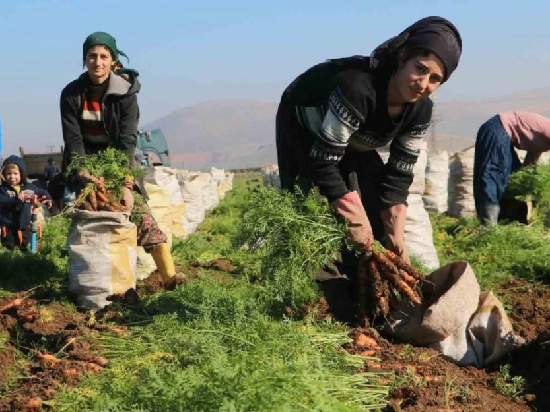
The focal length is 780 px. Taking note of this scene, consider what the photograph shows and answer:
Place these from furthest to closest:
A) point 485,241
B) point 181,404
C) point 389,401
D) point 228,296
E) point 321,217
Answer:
1. point 485,241
2. point 228,296
3. point 321,217
4. point 389,401
5. point 181,404

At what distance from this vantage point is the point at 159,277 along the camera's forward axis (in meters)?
6.57

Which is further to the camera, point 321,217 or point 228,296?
point 228,296

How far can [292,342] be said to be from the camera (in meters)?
3.60

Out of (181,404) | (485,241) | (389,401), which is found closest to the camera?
(181,404)

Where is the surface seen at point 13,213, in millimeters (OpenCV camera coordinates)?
(-2615, 79, 7847)

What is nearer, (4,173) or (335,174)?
(335,174)

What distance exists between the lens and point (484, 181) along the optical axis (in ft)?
27.5

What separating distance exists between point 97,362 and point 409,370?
1.53m

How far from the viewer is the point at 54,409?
3.21m

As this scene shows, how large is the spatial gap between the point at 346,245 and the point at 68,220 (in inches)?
147

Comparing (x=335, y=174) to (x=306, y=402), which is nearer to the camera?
(x=306, y=402)

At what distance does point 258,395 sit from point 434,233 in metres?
6.51

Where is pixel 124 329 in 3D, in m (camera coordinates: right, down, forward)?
(-0.86, 0.70, 4.48)

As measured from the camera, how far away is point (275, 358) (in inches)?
123

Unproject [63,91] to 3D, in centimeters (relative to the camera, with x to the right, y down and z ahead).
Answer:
(-148, -80, 549)

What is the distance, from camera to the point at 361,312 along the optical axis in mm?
4531

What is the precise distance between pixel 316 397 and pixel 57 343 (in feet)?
6.76

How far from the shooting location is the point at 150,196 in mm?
8134

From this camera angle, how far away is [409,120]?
4366mm

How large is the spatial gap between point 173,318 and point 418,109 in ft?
5.79

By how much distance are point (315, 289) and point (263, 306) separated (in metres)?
0.34

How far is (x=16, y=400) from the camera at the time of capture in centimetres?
330
